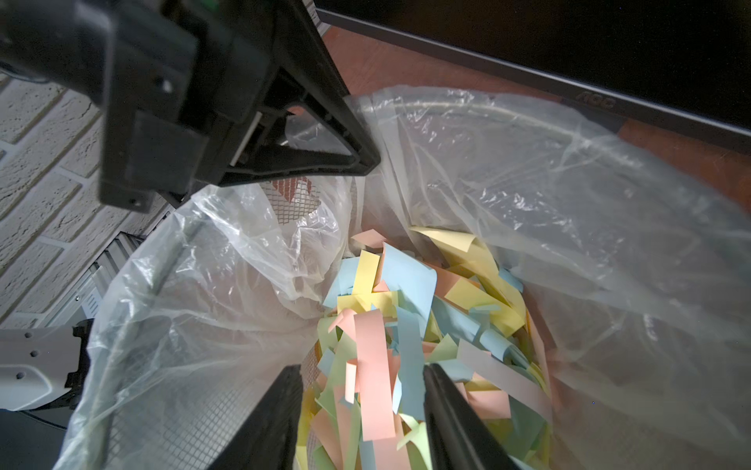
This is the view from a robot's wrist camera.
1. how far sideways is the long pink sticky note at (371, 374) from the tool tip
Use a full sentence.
Taken left-right from the claw, the long pink sticky note at (371, 374) is located 0.4 cm right.
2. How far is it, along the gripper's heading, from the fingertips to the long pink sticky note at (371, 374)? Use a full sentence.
Ignoring sideways offset, the long pink sticky note at (371, 374) is ahead of the fingertips along the gripper's pointing direction by 4.6 cm.
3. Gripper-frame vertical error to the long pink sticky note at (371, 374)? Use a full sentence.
In gripper coordinates, the vertical correction needed to align with the long pink sticky note at (371, 374) is 5.8 cm down.
